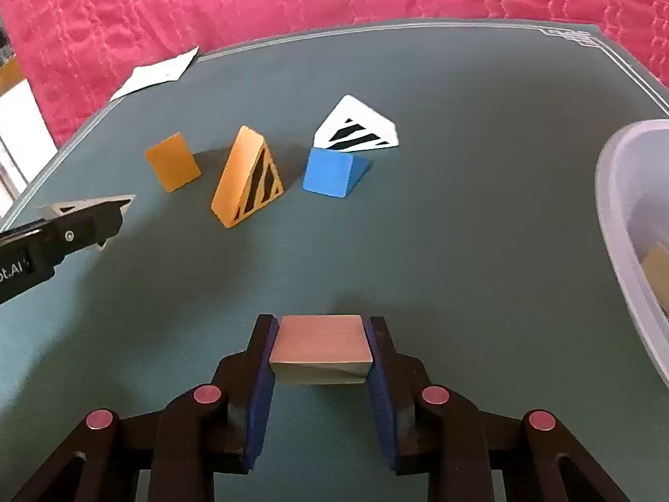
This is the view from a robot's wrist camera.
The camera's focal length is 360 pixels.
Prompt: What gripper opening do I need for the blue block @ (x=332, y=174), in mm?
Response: 32

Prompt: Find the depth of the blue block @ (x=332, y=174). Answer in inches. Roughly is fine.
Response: 8

